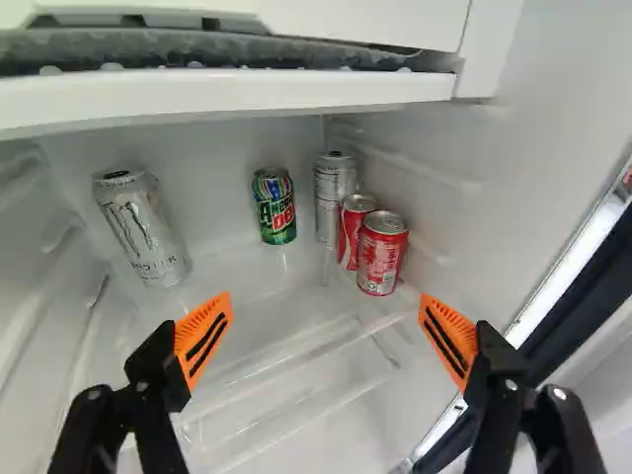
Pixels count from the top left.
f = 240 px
Quick one: is the green can at 276,207 under 1 inch wide?
Answer: No.
Length of the green can at 276,207 (longest side)?
Answer: It's about 5.0 inches long.
Depth comparison between the tall silver can at 334,197 and the larger silver can at 143,230: which is farther?
Answer: It would be the tall silver can.
Determine whether the white ledge or the green can at 276,207 is closer to the camera.
Answer: Closer: the white ledge
